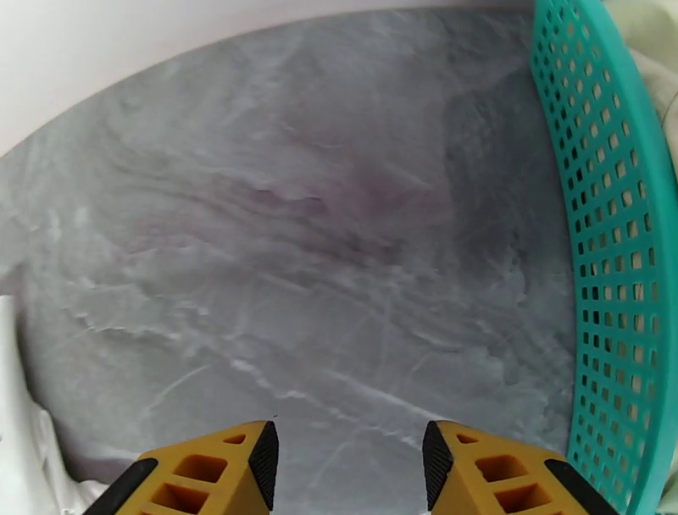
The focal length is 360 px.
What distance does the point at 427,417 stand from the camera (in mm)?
157

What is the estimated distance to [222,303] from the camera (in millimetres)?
167

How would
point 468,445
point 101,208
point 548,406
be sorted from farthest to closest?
point 101,208, point 548,406, point 468,445

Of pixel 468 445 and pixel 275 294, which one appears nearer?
pixel 468 445

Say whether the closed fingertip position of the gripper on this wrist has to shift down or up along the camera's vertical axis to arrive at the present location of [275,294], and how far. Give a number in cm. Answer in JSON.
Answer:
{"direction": "up", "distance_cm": 3.3}

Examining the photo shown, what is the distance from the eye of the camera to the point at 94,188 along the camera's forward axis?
0.589 ft

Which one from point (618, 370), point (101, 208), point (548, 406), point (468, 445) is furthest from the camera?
point (101, 208)

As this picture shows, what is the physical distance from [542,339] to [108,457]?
269 millimetres

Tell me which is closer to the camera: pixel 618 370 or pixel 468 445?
pixel 468 445

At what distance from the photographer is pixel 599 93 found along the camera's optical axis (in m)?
0.101

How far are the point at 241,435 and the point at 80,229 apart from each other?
7.41 inches

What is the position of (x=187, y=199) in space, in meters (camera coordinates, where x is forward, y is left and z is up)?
(0.174, 0.086, 0.032)

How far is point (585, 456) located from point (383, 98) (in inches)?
8.44

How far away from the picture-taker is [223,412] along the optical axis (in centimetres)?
16.1

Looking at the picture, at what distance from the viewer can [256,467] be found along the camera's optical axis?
69 millimetres

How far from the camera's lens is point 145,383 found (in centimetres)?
16.5

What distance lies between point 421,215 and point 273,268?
0.075 meters

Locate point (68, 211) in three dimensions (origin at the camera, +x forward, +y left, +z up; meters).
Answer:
(0.179, 0.189, 0.033)

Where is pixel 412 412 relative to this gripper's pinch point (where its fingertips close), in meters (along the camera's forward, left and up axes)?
(0.068, -0.028, -0.023)

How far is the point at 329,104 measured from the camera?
177 mm

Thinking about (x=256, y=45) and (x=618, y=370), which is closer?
(x=618, y=370)

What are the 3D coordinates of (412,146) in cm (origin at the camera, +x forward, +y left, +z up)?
(17.2, -3.2, 5.7)

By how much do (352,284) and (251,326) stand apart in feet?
0.172

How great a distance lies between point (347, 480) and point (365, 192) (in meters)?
0.145

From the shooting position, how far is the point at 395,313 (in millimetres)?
163

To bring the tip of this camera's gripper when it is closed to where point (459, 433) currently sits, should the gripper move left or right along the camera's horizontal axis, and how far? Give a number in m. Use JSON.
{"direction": "right", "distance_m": 0.025}

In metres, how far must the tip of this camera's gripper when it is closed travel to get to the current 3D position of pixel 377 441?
0.078
